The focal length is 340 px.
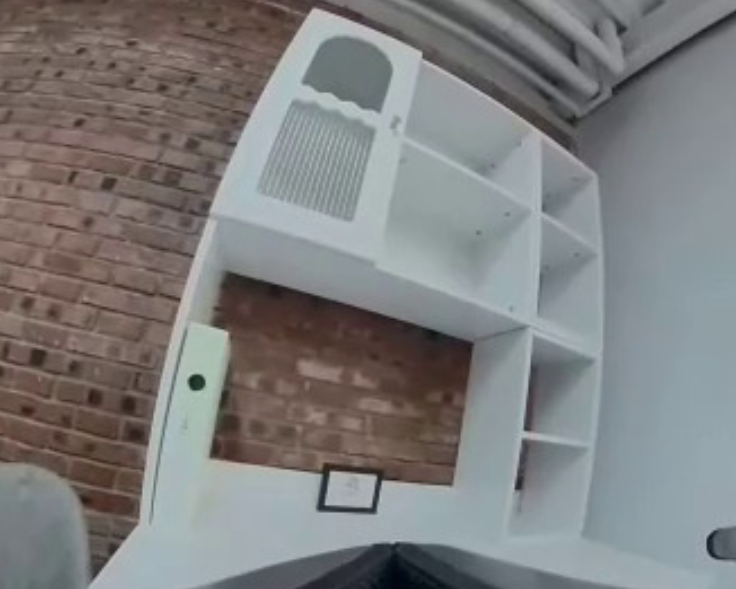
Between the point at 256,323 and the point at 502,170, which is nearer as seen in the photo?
the point at 256,323

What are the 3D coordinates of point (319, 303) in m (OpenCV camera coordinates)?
(-0.130, 0.023, 0.921)

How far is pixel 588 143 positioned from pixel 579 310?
4.004 ft

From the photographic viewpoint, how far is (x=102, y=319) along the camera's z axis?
72.9cm

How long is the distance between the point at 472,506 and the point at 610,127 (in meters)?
1.910

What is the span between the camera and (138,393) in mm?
710

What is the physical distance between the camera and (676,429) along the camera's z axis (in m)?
0.790

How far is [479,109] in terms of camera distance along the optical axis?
973 millimetres

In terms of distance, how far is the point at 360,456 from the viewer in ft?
2.737

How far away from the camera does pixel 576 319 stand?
37.27 inches

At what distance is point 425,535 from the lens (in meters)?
0.588

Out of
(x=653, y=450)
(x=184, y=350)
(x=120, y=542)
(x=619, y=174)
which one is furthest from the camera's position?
(x=619, y=174)

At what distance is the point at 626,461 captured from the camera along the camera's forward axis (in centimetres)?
89.3

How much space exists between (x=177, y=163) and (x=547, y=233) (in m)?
1.062

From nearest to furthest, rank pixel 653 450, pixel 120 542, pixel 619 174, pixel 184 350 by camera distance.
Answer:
pixel 184 350 → pixel 120 542 → pixel 653 450 → pixel 619 174

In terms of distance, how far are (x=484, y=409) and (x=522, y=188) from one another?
645 millimetres

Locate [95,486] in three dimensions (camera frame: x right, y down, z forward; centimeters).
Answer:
(-66.1, 41.0, 60.6)

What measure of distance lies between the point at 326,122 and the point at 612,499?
1420 mm

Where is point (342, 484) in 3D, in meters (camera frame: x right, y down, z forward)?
(-0.067, 0.433, 0.700)

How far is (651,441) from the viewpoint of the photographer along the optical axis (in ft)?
2.782

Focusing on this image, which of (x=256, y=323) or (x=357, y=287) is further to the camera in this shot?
(x=256, y=323)

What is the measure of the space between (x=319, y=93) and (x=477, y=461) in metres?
0.930

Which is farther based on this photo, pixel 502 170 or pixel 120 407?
pixel 502 170
